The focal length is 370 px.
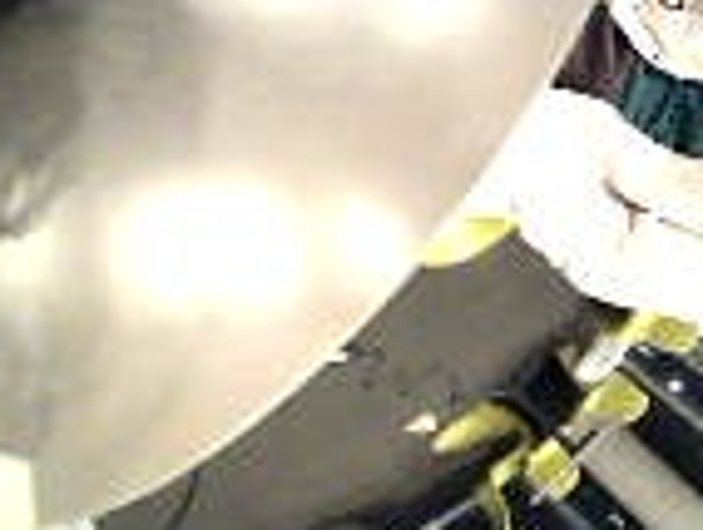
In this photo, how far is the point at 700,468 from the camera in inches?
98.69

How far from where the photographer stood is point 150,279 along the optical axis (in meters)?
0.12

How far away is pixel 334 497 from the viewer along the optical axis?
223.6 cm

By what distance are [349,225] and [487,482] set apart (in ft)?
8.11

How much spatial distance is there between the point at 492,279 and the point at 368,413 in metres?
0.88

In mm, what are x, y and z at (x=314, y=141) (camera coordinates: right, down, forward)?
(-13, -39, 115)

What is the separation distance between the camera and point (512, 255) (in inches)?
61.91

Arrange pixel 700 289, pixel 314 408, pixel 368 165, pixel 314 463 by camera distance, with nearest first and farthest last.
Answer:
pixel 368 165
pixel 700 289
pixel 314 408
pixel 314 463

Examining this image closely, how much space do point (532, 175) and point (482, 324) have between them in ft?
5.13

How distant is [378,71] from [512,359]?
2.43 m

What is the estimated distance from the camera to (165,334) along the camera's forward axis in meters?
0.13

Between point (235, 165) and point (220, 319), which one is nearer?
point (235, 165)

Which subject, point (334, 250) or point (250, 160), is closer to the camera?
point (250, 160)

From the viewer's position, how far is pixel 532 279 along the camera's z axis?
1.79 metres

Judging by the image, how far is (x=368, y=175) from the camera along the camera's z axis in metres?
0.13

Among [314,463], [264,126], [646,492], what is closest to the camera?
[264,126]

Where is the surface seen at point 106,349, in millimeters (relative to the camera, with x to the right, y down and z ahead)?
(-89, 32, 124)

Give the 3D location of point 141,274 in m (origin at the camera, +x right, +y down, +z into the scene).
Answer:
(-0.068, 0.005, 0.115)

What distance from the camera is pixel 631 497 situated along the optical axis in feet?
7.89

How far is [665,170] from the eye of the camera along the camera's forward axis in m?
0.32

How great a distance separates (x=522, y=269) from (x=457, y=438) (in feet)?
4.32

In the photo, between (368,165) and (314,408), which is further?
(314,408)

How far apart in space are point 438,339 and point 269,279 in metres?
1.64
